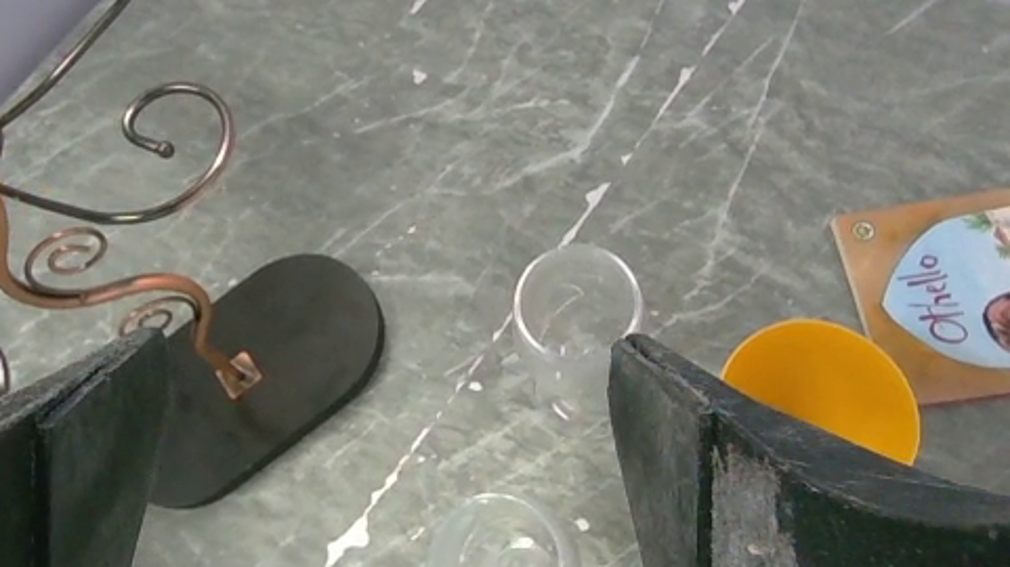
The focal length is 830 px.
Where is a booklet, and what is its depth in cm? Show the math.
Pixel: (962, 282)
Edges: (953, 198), (985, 395)
Apparent span = √((985 - 953)² + (395 - 198)²) = 200 px
Real span ≈ 12.9 cm
Distance from the camera = focal length × real span / apparent span = 830 × 12.9 / 200 = 53.5 cm
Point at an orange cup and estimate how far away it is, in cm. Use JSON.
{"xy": [813, 368], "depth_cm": 38.9}
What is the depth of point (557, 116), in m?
0.63
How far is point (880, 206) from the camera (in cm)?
55.1
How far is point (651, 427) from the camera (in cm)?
12.3
